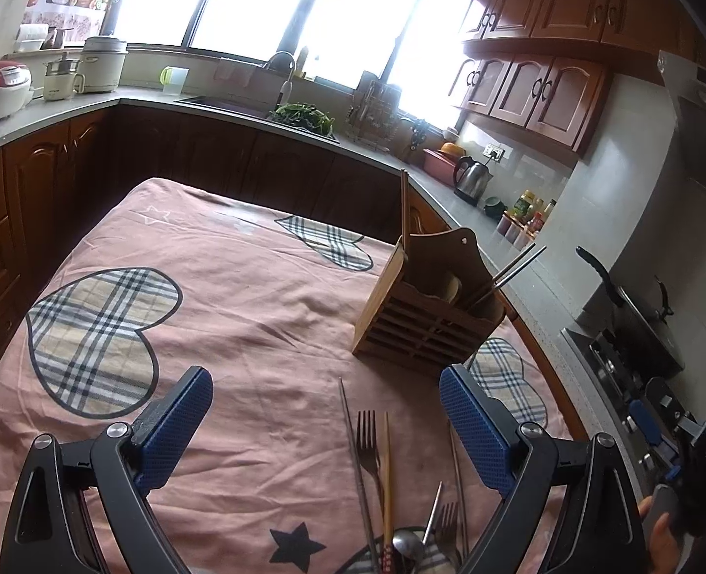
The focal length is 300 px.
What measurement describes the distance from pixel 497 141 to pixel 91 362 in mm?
2030

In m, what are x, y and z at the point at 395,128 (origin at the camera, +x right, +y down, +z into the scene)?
(0.266, -0.914, 1.577)

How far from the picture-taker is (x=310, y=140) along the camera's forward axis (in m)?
1.198

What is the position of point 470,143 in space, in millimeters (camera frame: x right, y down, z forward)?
(831, -975, 1814)

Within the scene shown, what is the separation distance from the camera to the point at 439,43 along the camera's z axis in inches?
61.61

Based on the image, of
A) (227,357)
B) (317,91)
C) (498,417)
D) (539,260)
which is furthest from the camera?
(317,91)

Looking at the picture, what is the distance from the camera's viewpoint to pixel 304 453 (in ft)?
0.792

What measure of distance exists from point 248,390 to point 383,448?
0.147 m

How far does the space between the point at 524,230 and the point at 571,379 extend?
31.14 inches

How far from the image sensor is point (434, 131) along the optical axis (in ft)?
5.902

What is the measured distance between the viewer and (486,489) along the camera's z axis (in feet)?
0.889

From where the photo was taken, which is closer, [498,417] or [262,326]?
[498,417]

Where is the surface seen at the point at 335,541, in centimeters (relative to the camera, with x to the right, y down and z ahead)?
(-0.8, 20.8, 18.3)

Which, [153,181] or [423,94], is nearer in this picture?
[153,181]

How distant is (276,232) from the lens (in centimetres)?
52.6

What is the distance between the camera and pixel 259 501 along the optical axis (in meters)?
0.187

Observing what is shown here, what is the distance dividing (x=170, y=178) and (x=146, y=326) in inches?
48.76

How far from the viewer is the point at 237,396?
255 millimetres

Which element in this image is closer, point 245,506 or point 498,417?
point 498,417

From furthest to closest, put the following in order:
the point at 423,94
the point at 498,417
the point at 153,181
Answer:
the point at 423,94 > the point at 153,181 > the point at 498,417

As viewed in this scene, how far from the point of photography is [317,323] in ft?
1.275

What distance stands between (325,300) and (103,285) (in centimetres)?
29.6

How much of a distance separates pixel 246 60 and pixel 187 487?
2099 mm
